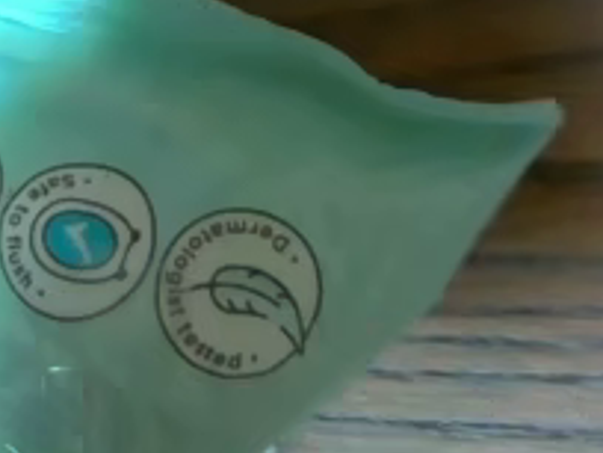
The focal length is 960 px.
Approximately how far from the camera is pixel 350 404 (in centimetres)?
12.4

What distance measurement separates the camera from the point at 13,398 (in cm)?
8.4

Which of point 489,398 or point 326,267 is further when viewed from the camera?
point 489,398

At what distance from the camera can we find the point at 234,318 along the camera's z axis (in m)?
0.086

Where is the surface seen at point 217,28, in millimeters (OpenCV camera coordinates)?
(-8, -19, 93)

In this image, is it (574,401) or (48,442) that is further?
(574,401)

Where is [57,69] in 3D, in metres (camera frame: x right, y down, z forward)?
(-0.023, -0.015, 0.088)

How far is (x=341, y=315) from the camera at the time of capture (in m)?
0.089

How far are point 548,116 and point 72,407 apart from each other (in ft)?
0.182

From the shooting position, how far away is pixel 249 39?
0.093 metres

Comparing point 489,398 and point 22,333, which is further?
point 489,398

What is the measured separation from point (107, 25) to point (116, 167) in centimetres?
1.6

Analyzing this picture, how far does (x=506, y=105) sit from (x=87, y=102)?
4.8 cm

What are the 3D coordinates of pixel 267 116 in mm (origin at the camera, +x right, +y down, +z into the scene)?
(-3, -10, 90)

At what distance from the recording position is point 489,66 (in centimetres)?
11.2

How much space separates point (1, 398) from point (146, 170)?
25 mm

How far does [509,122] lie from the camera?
10.0 cm

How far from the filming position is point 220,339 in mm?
86

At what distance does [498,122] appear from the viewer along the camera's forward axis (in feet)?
0.326

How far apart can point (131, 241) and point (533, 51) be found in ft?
0.167

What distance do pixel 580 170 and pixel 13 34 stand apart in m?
0.063
